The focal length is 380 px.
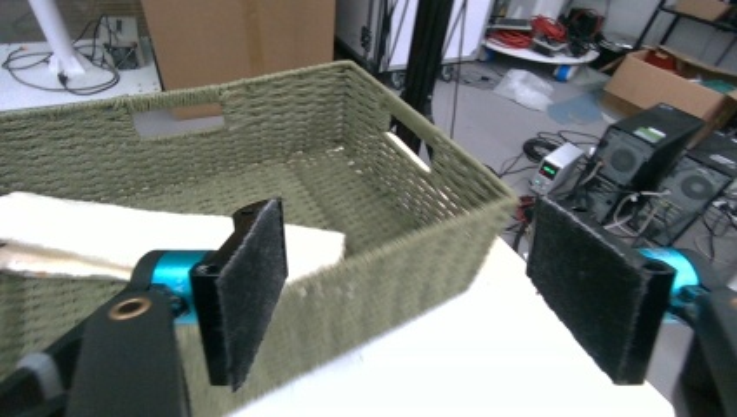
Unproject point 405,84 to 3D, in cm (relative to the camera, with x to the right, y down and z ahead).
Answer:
(13.1, -42.9, 131.0)

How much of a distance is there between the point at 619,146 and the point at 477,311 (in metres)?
1.246

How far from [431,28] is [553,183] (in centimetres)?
75.4

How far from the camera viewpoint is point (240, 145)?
1.386 feet

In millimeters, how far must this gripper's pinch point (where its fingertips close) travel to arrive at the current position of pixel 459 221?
150

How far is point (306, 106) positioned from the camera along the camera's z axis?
0.433 meters

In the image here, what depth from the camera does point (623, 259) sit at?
6.8cm

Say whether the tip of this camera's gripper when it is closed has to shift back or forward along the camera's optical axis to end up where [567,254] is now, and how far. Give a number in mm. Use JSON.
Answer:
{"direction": "back", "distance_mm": 27}

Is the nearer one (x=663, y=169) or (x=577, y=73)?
(x=663, y=169)

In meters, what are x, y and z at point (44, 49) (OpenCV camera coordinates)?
(-1.690, -0.827, 1.960)

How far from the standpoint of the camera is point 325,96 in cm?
43.8

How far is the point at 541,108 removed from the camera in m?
2.155

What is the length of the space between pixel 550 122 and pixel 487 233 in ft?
6.632

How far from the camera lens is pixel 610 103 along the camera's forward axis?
2274mm

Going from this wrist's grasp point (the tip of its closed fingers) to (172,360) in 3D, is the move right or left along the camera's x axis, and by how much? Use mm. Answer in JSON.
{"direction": "left", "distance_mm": 36}

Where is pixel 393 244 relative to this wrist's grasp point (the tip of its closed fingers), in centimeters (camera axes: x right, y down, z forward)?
(0.7, 1.6, 11.9)

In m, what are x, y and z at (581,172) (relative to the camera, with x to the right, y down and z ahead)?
(0.849, -0.140, 1.498)

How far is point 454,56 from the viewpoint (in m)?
2.134

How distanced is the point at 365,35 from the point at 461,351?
186.4 centimetres

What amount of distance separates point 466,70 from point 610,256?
2.614 m

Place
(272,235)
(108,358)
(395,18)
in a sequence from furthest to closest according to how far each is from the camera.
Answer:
(395,18)
(272,235)
(108,358)

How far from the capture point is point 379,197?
42.8 cm

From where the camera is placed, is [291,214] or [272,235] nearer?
[272,235]

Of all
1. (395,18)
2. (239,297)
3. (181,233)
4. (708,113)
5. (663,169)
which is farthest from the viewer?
(708,113)

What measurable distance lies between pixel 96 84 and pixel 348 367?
211.9 cm

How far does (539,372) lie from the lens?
0.304m

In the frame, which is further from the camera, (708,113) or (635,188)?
(708,113)
